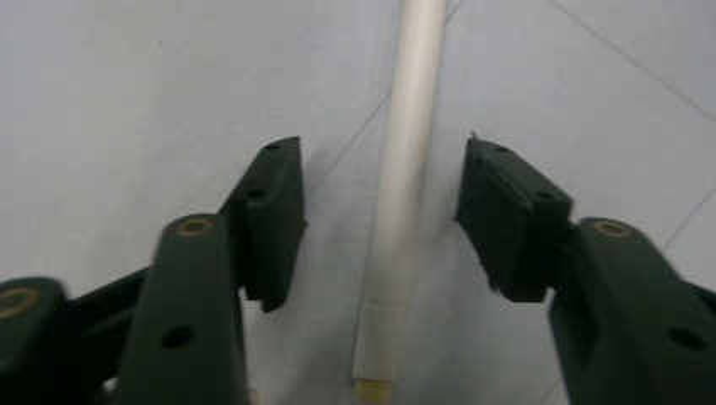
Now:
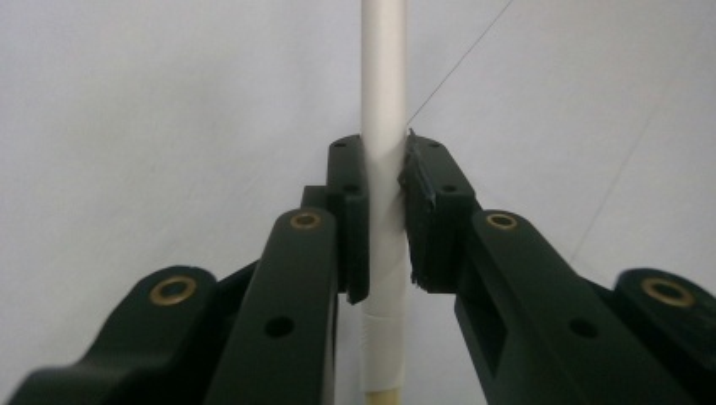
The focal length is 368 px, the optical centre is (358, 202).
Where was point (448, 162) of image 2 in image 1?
on the gripper
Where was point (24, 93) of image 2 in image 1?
out of view
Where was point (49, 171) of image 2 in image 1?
[37, 56]
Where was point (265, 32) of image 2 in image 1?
out of view
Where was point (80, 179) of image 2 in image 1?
[73, 65]
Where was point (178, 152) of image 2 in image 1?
[182, 21]
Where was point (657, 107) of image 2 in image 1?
out of view
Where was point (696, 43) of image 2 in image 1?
out of view
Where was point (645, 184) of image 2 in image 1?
out of view
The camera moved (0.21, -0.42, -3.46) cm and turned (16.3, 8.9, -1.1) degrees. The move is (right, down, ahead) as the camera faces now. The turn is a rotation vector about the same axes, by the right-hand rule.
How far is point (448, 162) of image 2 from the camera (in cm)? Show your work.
In image 1: it moves with the camera, so can't triangulate
Depth by eye ≈ 9.3 cm
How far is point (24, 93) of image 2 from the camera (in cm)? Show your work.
In image 1: out of view, so can't triangulate
Depth by eye ≈ 14.8 cm
